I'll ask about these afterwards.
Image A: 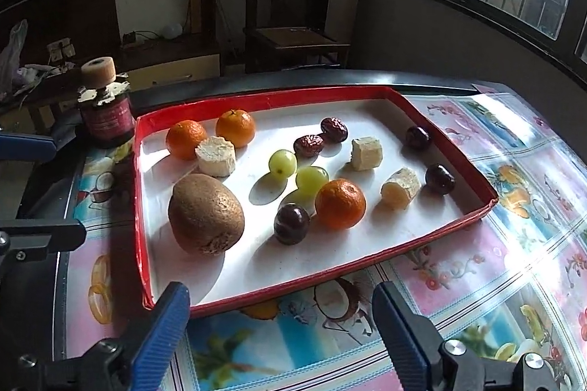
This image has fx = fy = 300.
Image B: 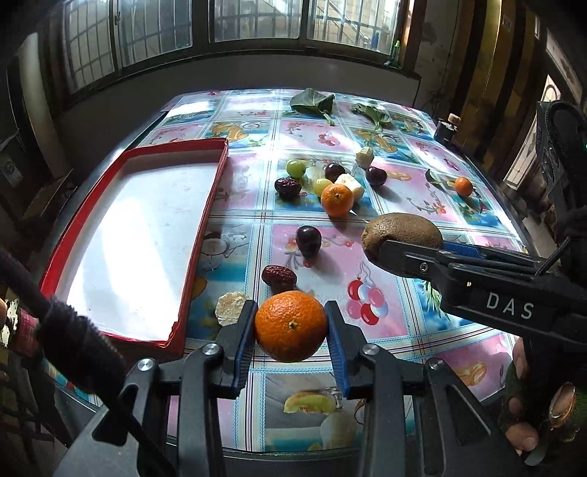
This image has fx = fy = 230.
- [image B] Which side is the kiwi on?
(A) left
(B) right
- B
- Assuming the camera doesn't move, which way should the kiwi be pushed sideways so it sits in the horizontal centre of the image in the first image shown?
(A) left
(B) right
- B
